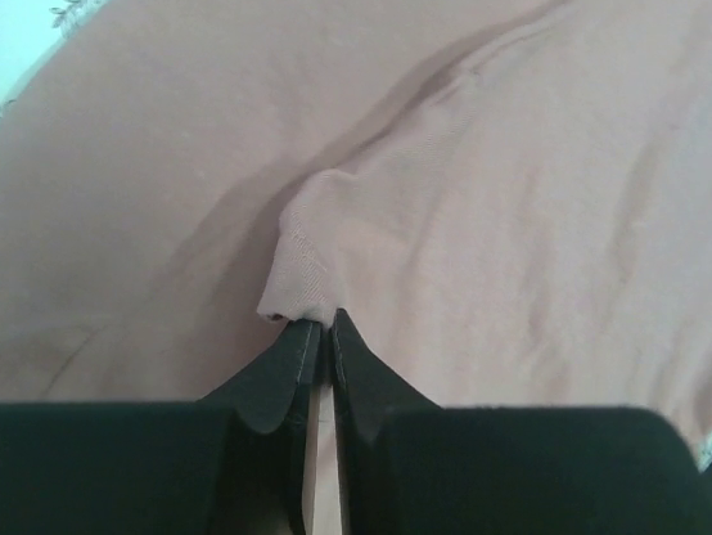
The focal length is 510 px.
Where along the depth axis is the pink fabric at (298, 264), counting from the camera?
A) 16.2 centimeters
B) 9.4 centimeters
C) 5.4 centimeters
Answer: A) 16.2 centimeters
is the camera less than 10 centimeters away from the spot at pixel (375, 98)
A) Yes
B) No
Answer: B) No
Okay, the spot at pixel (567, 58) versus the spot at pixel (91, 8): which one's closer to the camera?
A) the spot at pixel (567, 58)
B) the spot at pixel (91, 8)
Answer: B) the spot at pixel (91, 8)
